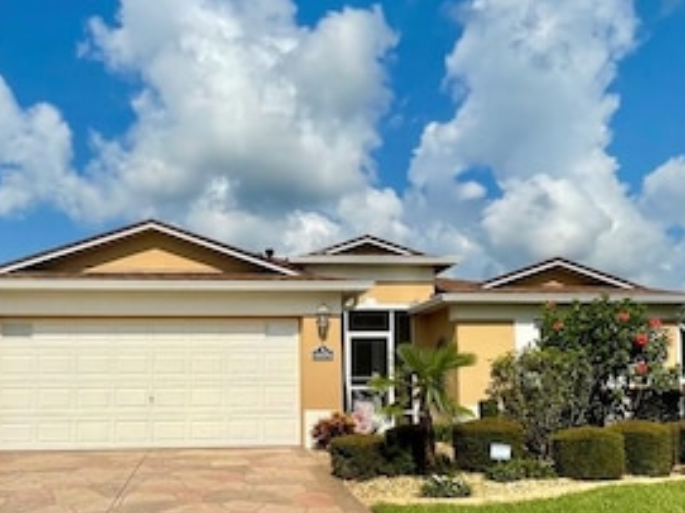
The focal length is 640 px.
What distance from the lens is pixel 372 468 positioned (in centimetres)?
932

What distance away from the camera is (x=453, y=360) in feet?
30.1

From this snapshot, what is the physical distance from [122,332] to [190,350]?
1.41 m

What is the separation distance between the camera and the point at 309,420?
1244 centimetres

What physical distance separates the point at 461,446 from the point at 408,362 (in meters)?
2.05

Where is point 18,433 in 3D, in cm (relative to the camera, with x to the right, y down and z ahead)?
(-642, 351, 1142)

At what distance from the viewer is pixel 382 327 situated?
1787 centimetres

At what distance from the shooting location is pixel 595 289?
17.4 metres

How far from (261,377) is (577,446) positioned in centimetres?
588

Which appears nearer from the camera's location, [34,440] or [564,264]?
[34,440]

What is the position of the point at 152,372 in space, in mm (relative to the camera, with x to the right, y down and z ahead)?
(-3858, 2392, 12119)

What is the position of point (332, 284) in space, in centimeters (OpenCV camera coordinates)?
(-32, 69, 1290)

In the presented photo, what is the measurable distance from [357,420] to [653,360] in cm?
551

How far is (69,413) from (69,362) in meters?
1.01

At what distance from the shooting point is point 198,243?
1378 cm

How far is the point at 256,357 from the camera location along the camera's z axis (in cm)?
1264

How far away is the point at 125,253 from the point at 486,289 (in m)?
8.78

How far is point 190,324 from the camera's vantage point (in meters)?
12.5

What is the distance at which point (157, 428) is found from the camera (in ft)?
39.0
